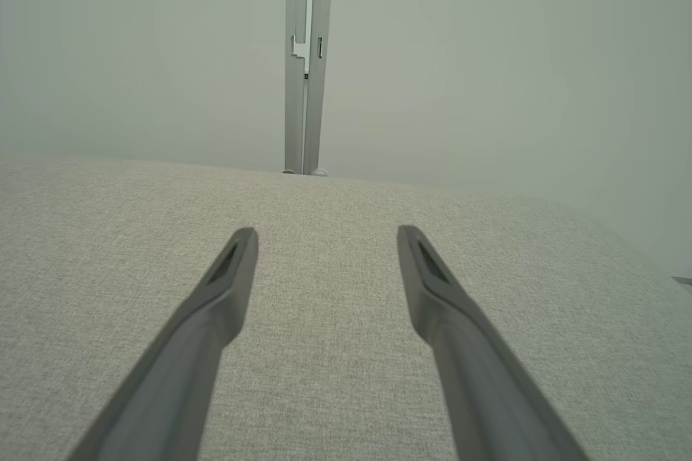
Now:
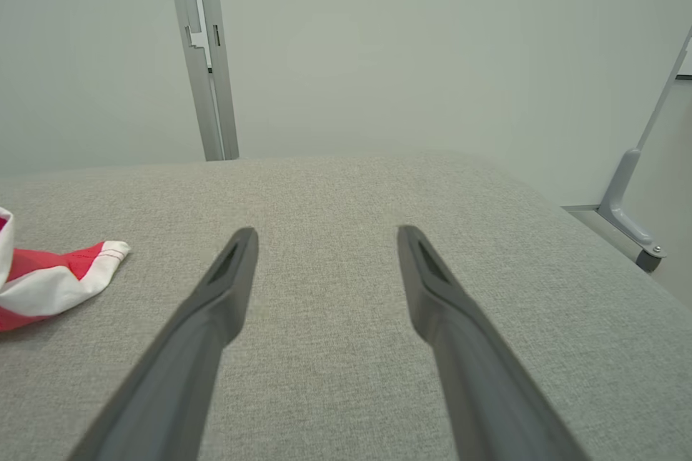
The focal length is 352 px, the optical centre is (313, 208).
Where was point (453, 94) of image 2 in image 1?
[555, 138]
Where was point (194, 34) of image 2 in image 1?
[298, 44]
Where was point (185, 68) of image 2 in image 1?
[282, 79]
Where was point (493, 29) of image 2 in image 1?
[612, 75]
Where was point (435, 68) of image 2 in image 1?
[539, 108]
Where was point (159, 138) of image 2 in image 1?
[243, 142]
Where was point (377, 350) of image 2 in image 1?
hidden
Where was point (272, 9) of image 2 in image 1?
[378, 30]
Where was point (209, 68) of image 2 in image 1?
[304, 82]
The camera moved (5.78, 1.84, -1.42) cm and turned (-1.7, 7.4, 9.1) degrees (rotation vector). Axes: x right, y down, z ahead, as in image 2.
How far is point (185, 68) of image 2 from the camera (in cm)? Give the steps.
In image 1: (282, 79)
Lens distortion: small
Corrected for the turn = (282, 79) rotated by (1.7, -7.4, -9.1) degrees = (213, 74)
Disparity in x = 213 - 185 = 28 px
Pixels from centre = 213 - 313 = -100 px
Depth = (focal length * move right - pixels from centre * move ahead) / disparity = (352 * 5.78 - (-100) * (-1.42)) / 28 = (2034.56 - 142) / 28 = 1892.56 / 28 = 67.6 cm
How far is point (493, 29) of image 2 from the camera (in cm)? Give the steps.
In image 1: (612, 75)
Lens distortion: too large to triangulate
Depth by eye ~ 69.9 cm
